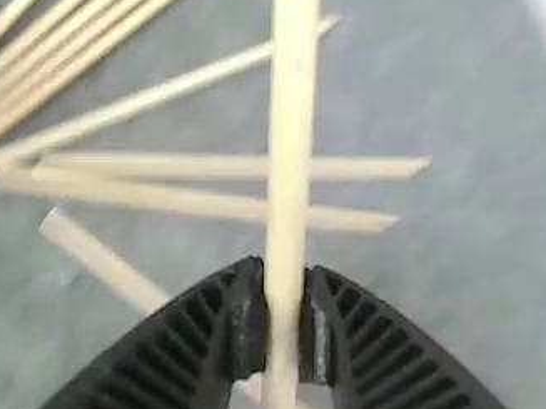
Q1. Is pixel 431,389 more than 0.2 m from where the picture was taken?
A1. no

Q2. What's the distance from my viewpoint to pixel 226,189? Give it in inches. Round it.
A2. 15 in

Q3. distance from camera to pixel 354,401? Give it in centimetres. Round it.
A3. 10 cm

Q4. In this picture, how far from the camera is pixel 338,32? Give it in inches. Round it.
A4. 17 in

